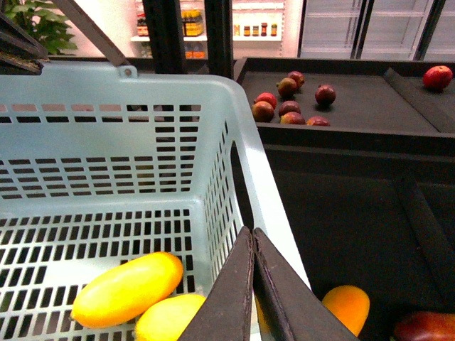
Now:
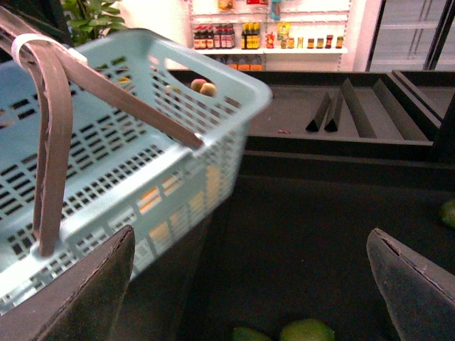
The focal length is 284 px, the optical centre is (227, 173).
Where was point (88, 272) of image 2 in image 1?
on the gripper
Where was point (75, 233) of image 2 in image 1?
moved
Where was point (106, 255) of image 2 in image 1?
on the gripper
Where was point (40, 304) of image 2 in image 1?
on the gripper
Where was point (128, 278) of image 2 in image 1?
on the gripper
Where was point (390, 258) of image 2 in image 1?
on the gripper
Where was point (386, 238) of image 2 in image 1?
on the gripper
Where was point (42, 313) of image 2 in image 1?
on the gripper
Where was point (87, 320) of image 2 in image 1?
on the gripper
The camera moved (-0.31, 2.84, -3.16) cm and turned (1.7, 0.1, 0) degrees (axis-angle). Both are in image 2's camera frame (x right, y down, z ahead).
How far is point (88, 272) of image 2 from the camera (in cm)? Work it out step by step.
In image 1: it moves with the camera, so can't triangulate
Depth ≈ 7.3 cm
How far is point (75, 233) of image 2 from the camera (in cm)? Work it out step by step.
In image 1: it moved, so can't triangulate
Depth ≈ 21.0 cm
